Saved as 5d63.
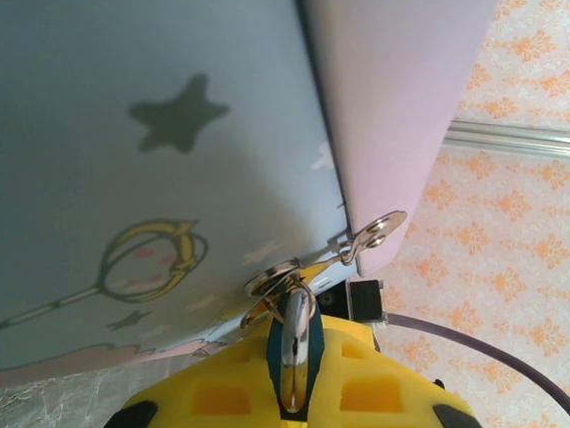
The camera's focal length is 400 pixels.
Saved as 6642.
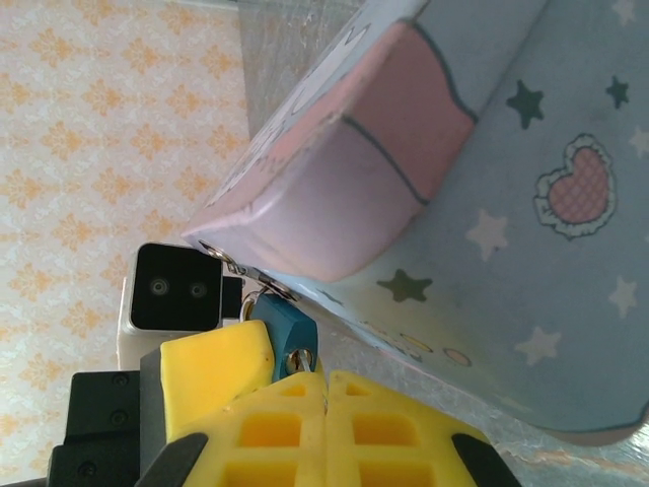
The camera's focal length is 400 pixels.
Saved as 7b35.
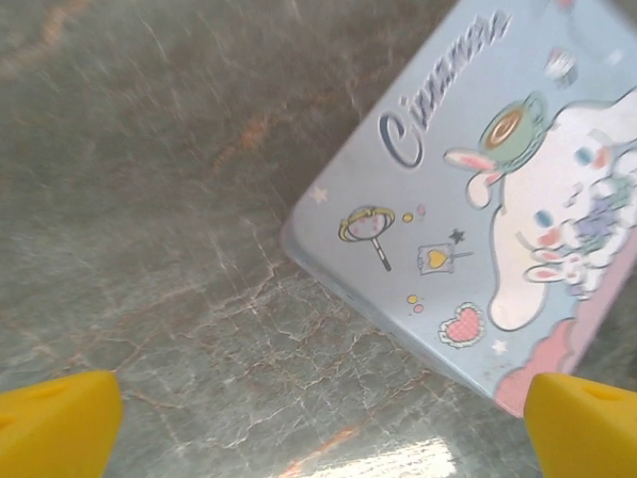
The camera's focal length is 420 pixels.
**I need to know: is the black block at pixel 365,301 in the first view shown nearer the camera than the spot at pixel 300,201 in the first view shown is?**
no

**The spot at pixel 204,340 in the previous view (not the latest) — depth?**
Estimated at 0.116 m.

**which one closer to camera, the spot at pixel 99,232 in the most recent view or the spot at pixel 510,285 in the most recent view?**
It's the spot at pixel 510,285 in the most recent view.

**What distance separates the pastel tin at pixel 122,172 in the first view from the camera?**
0.042 m from the camera.

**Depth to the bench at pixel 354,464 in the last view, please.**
Approximately 0.223 m.

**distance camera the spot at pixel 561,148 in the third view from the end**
About 0.681 m.

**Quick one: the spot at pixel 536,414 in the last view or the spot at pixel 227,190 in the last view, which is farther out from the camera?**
The spot at pixel 227,190 in the last view lies farther out.

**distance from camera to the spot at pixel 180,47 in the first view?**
About 0.034 m.

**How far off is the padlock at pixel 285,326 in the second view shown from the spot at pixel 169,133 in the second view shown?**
roughly 0.655 m

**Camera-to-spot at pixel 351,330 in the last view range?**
Somewhere near 0.228 m.

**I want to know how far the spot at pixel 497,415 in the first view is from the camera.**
Around 0.585 m.

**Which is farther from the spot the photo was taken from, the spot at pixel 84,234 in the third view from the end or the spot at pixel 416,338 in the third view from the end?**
That's the spot at pixel 416,338 in the third view from the end.

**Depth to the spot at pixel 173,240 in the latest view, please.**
Close to 0.214 m.

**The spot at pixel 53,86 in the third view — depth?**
Around 0.209 m.

